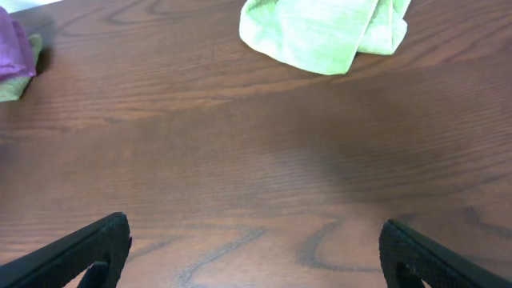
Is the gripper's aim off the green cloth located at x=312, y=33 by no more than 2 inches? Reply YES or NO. NO
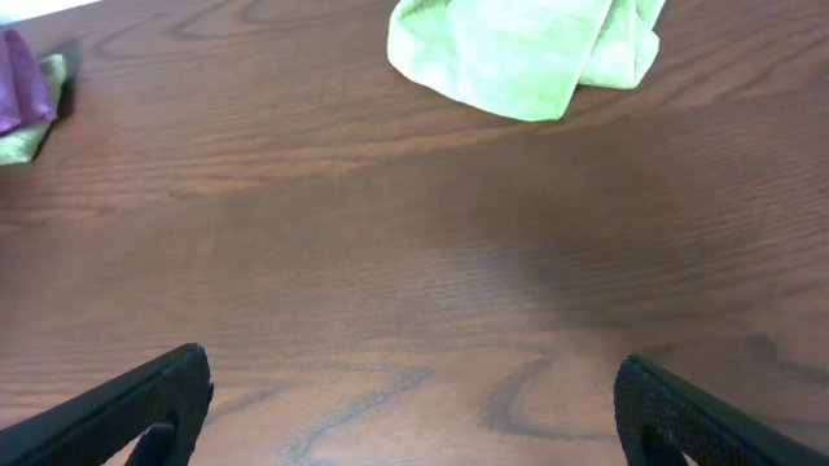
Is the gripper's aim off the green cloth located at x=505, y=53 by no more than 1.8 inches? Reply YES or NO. NO
